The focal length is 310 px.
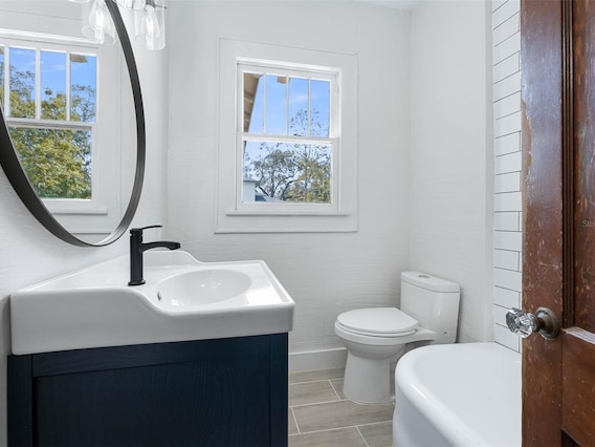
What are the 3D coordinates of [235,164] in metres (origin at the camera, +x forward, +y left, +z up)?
(2.06, 0.43, 0.40)

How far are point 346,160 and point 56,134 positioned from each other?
5.88 ft

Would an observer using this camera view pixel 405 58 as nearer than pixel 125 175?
No

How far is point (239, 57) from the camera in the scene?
2.04 metres

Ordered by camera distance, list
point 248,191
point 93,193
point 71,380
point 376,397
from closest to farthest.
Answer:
point 71,380
point 93,193
point 376,397
point 248,191

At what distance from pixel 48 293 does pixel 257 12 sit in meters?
2.16

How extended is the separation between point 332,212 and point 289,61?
1093mm

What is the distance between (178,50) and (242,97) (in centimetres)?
48

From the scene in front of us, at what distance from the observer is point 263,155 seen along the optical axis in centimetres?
218

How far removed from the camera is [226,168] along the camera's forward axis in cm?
203

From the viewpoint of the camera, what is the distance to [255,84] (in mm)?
2151

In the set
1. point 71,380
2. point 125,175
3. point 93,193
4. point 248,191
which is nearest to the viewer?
point 71,380

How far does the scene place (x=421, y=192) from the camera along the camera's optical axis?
87.8 inches

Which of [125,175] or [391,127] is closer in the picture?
[125,175]

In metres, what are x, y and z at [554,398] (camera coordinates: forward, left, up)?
(0.56, -0.45, -0.31)

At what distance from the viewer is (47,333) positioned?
0.61 metres

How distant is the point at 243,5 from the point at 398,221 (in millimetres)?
1854

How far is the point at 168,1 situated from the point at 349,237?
1.95 m

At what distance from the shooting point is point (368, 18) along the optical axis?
2.27 meters

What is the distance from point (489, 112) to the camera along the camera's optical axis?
1.71 m

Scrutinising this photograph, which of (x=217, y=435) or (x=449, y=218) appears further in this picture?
(x=449, y=218)

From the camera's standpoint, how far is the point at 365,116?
2.28 metres

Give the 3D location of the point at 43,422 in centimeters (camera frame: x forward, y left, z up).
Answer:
(61, 53, -41)
